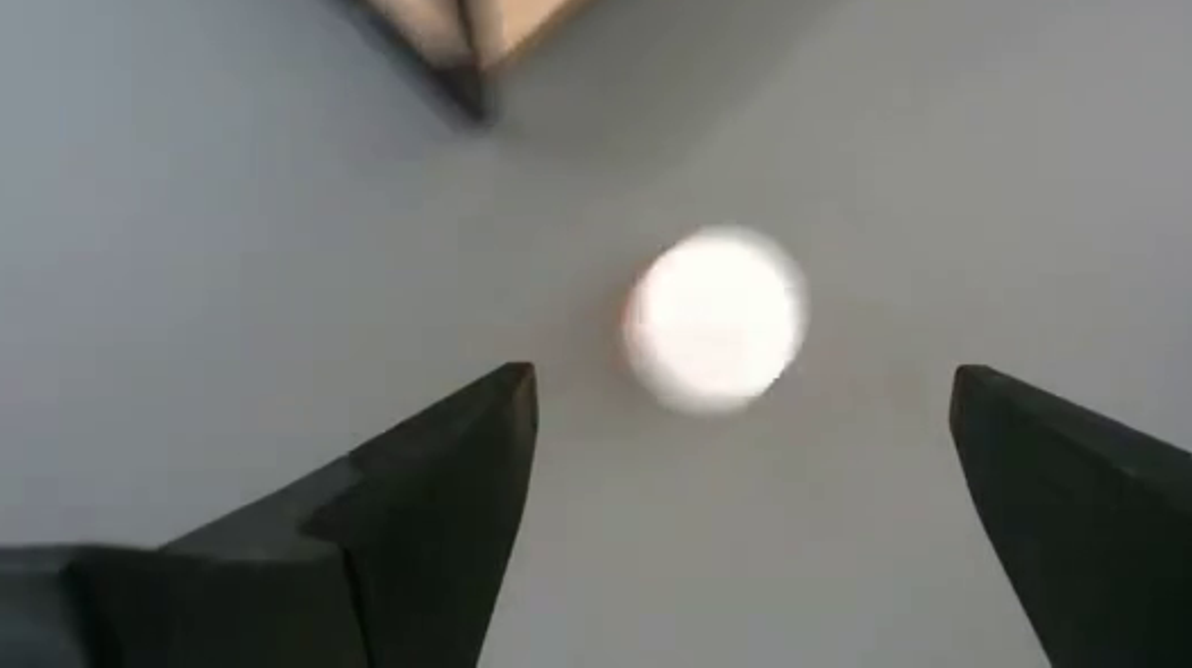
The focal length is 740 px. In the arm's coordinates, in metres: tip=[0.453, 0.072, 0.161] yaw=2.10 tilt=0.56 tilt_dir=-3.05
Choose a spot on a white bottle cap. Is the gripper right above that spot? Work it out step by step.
White bottle cap: at (719, 320)
Where the gripper would land: (603, 387)
Offset right in the picture ≈ 0.020 m
Offset up in the picture ≈ 0.017 m
Picture right, in the arm's axes = (cos(yaw), sin(yaw)) = (cos(2.10), sin(2.10)) = (-0.505, 0.863)
Picture up, in the arm's axes = (-sin(yaw), cos(yaw)) = (-0.863, -0.505)
Move = offset right · picture right + offset up · picture up = 0.020 · (-0.505, 0.863) + 0.017 · (-0.863, -0.505) = (-0.025, 0.009) m
Target = tip + move = (0.453, 0.072) + (-0.025, 0.009) = (0.428, 0.081) m
Length of the move = √((-0.025)² + 0.009²) = 0.027 m
Lined up (within 0.02 m)? 0.027 ≥ 0.02, so no
